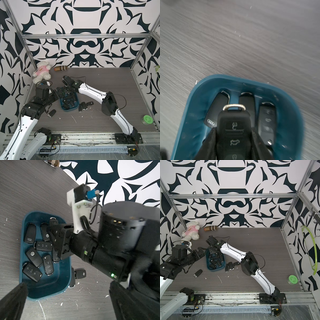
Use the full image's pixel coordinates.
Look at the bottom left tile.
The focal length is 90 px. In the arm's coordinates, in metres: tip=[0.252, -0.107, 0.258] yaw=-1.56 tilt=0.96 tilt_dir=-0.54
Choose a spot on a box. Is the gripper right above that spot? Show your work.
Box: pixel (47, 288)
Going straight down, the gripper lands at: (20, 274)
Error right in the picture ≈ 0.083 m
Error up in the picture ≈ -0.044 m
Picture right, in the arm's axes = (cos(yaw), sin(yaw)) = (cos(-1.56), sin(-1.56)) = (0.011, -1.000)
Picture up, in the arm's axes = (-sin(yaw), cos(yaw)) = (1.000, 0.011)
Move = error right · picture right + error up · picture up = 0.083 · (0.011, -1.000) + (-0.044) · (1.000, 0.011) = (-0.043, -0.083) m
Target = tip + move = (0.252, -0.107) + (-0.043, -0.083) = (0.209, -0.190) m
Length of the move = √((-0.043)² + (-0.083)²) = 0.093 m
Lined up (within 0.02 m)? 0.093 ≥ 0.02, so no
